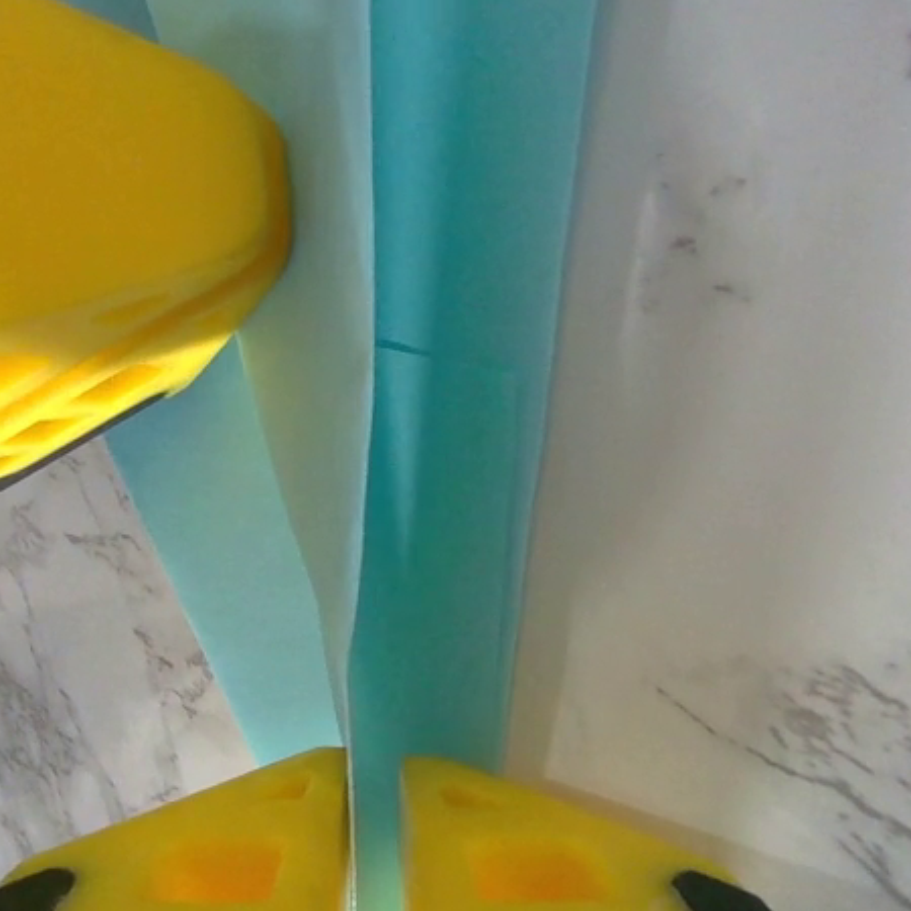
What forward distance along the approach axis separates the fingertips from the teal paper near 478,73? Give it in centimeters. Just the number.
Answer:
1
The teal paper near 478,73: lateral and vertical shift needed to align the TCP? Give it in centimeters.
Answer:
right: 1, then up: 8
